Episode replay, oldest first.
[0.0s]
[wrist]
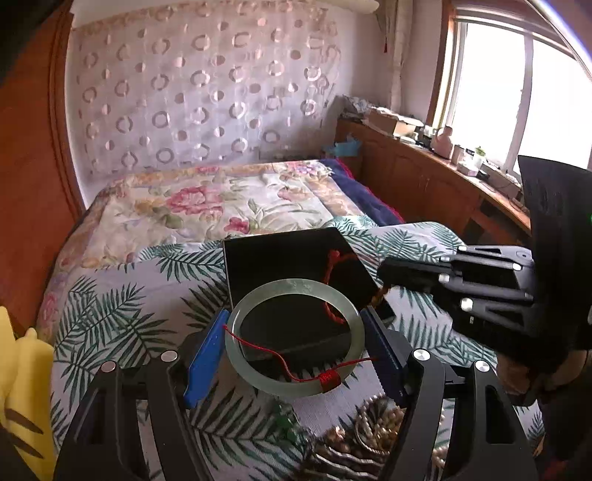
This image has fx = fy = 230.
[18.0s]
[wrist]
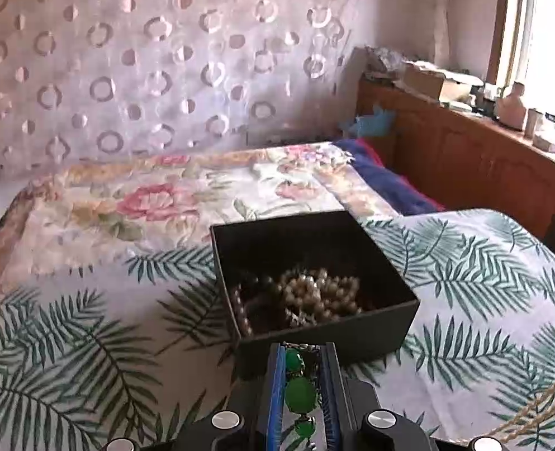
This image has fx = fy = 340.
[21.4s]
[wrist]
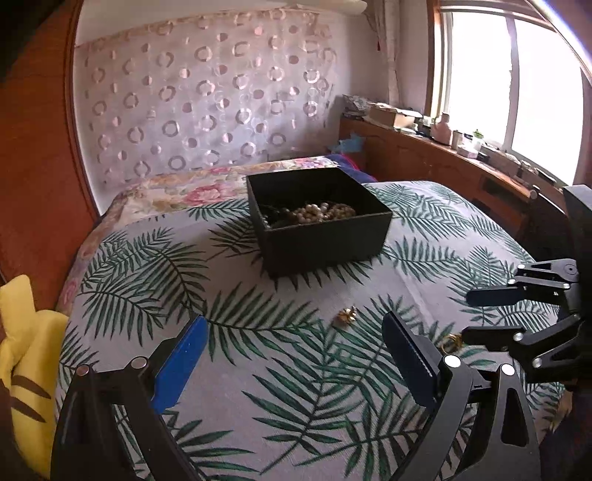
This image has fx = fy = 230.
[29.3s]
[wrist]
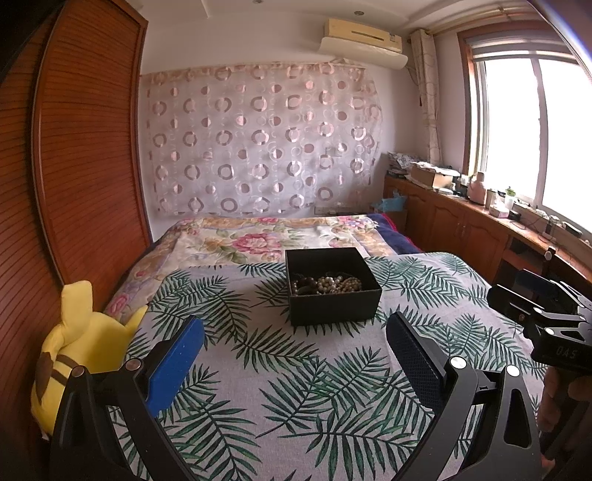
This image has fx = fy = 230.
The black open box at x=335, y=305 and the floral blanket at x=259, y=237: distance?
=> 1.029 m
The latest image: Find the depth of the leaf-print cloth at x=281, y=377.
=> 0.237 m
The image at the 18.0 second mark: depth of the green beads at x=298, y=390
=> 0.107 m
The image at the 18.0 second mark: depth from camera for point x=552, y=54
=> 1.258 m
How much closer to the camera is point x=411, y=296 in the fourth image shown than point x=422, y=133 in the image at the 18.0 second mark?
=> 1.328 m
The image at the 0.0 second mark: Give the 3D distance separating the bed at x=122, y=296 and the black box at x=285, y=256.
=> 0.205 m
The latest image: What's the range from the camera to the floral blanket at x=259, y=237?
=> 1.280 m
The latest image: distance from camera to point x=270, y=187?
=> 2.081 m
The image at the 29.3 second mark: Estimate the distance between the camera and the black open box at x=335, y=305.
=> 0.297 m
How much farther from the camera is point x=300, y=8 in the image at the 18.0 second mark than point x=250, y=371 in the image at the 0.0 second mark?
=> 1.674 m
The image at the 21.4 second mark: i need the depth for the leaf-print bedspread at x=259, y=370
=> 0.145 m
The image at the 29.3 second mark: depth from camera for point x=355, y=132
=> 1.925 m
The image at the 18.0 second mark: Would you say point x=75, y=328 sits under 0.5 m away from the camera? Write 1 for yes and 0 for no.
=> 1
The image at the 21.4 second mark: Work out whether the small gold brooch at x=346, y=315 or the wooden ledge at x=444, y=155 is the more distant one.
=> the wooden ledge
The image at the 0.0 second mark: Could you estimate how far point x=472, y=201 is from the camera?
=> 0.977 m
